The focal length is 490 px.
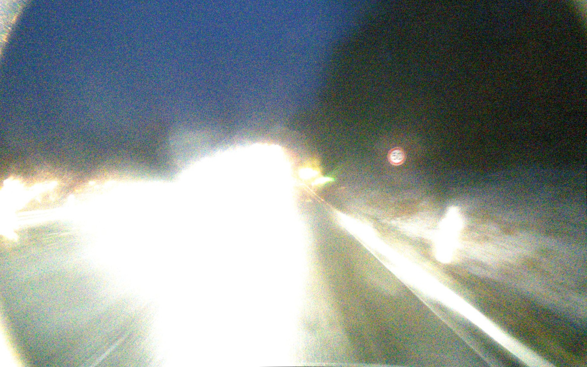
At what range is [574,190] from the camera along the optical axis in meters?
9.44

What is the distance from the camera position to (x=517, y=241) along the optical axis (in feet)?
28.9

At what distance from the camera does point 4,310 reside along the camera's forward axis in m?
5.65

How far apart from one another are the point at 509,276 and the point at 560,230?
1.50 meters

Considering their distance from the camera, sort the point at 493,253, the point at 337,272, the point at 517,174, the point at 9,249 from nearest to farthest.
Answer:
the point at 337,272 < the point at 493,253 < the point at 9,249 < the point at 517,174

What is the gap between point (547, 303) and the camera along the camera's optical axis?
595 centimetres

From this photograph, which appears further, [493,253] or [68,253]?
[68,253]

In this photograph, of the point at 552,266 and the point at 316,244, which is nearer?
the point at 552,266

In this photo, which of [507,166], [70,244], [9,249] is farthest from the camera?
[507,166]

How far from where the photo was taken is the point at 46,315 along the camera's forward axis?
556cm

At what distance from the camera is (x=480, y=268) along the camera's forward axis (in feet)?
27.5

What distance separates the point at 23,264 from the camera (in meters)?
8.73

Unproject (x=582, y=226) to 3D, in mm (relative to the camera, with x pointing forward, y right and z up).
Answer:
(7716, 4447, -688)

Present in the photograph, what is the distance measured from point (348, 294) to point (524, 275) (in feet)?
8.84

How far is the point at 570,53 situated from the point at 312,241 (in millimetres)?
7693

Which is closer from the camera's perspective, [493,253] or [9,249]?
[493,253]

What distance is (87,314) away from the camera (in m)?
5.75

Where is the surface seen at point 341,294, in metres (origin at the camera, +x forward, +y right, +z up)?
(6.67, 0.58, -1.47)

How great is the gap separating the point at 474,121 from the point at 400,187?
20.6ft

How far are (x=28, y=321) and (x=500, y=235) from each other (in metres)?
7.93

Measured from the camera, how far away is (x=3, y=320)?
17.5 feet

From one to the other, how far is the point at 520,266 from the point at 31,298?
6.91 meters

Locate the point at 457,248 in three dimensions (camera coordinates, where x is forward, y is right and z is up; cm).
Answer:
(895, 289, -117)
